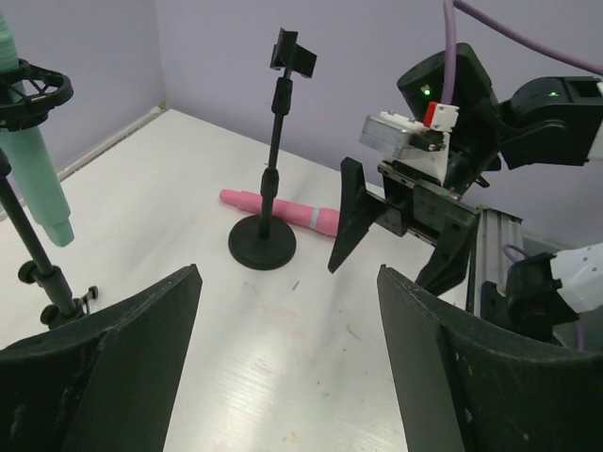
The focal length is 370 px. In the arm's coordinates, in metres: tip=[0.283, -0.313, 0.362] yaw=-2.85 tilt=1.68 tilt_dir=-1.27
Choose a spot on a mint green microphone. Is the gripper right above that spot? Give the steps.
Mint green microphone: at (24, 110)
Going straight down, the gripper lands: below the image
Error right in the image ≈ -0.191 m
Error up in the image ≈ 0.153 m
Image right, in the arm's axes = (cos(yaw), sin(yaw)) = (cos(-2.85), sin(-2.85)) = (-0.958, -0.287)
Image up, in the arm's axes = (-sin(yaw), cos(yaw)) = (0.287, -0.958)
Move = error right × image right + error up × image up = -0.191 × (-0.958, -0.287) + 0.153 × (0.287, -0.958) = (0.227, -0.092) m
Goal = tip + move = (0.283, -0.313) + (0.227, -0.092) = (0.510, -0.405) m
Distance to move = √(0.227² + (-0.092)²) = 0.245 m
Lined up (within 0.02 m)? 0.245 ≥ 0.02, so no
